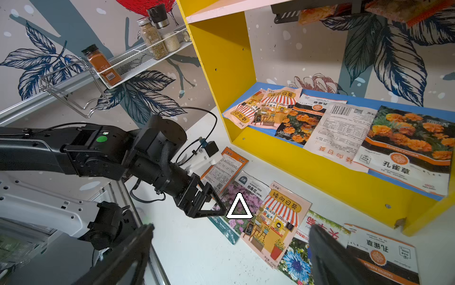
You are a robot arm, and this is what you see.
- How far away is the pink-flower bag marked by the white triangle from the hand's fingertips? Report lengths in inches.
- 15.1 inches
